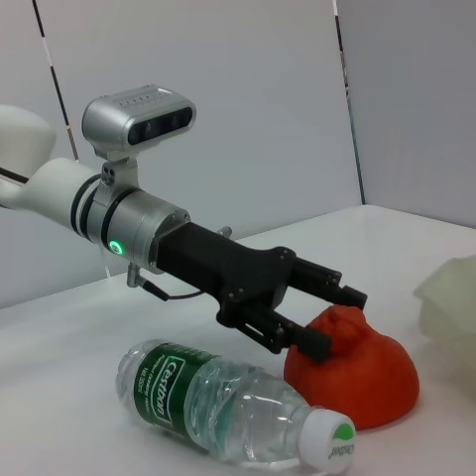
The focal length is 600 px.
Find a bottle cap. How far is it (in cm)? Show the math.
Pixel: (327, 433)
Edges: (299, 436), (354, 445)
Apparent span = sqrt((354 - 299)^2 + (445 - 436)^2) = 56 px
Physical span: about 3.1 cm
Depth = focal length * physical span / apparent span = 600 * 3.1 / 56 = 33.2 cm
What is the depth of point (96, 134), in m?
0.425
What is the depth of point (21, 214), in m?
0.808
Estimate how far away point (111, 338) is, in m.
0.633
